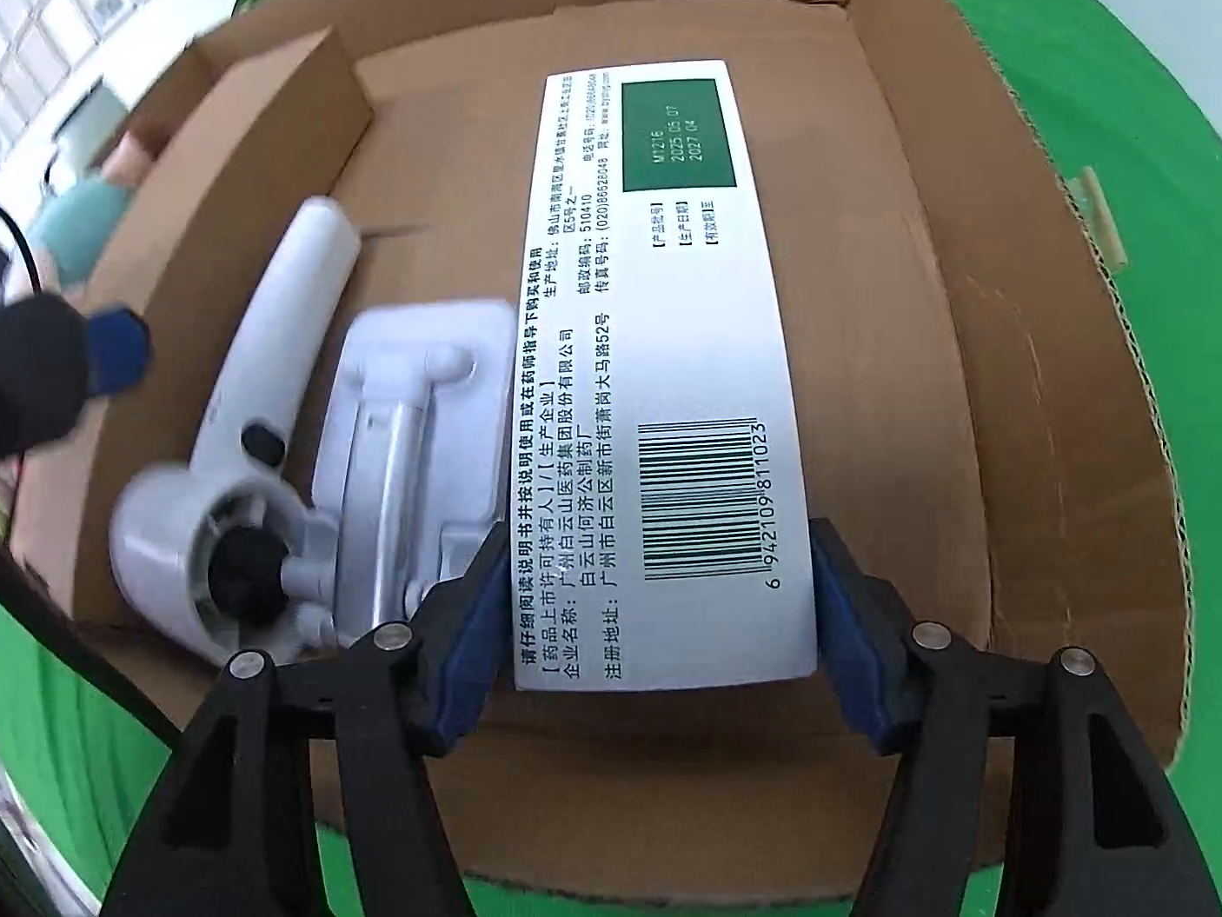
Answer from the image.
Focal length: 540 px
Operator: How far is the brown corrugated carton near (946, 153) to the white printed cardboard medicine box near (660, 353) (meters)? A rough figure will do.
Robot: approx. 0.13 meters
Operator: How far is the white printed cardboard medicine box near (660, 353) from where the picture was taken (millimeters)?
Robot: approx. 125 millimeters
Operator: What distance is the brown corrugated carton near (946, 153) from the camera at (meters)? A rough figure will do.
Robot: approx. 0.16 meters
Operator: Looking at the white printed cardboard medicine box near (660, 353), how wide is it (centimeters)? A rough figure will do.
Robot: approx. 6 centimeters
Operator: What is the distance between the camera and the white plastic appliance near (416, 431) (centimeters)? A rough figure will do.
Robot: approx. 14 centimeters
